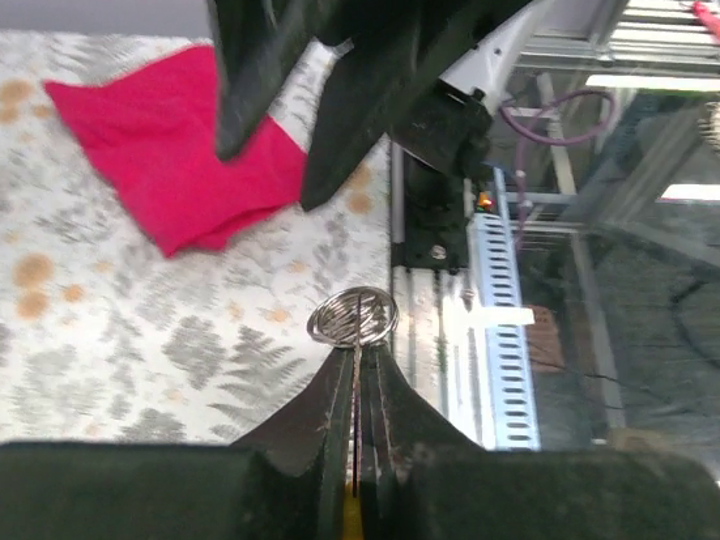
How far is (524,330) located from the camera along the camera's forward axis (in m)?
0.502

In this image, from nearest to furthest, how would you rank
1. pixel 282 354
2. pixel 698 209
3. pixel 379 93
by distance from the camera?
pixel 379 93
pixel 282 354
pixel 698 209

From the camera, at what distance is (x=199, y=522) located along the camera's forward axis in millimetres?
30

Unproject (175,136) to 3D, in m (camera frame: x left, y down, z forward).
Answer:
(0.211, -0.152, 0.589)

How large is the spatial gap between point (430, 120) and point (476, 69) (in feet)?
0.185

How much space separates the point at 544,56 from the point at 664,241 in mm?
321

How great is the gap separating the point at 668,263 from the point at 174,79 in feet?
2.046

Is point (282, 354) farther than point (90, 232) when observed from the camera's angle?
No

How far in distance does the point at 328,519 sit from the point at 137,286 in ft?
1.674

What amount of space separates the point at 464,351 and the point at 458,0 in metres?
0.376

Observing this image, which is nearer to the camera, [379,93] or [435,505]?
[435,505]

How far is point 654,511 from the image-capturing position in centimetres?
3.0

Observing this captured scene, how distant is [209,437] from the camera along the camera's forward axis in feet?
1.443

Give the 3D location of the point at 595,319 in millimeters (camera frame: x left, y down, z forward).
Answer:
(-239, 51, 509)

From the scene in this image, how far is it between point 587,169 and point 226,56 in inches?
22.09

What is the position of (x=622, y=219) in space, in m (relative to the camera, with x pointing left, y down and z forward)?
(-0.301, -0.058, 0.577)

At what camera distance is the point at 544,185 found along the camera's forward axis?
60.0 cm

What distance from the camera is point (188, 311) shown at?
19.76 inches

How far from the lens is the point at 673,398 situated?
1.541 feet

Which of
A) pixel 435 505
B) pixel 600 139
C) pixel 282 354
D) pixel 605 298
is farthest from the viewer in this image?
pixel 600 139

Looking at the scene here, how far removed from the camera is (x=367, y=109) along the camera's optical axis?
159mm

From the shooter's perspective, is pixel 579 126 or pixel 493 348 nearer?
pixel 493 348

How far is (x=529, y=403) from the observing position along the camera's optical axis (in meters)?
0.463
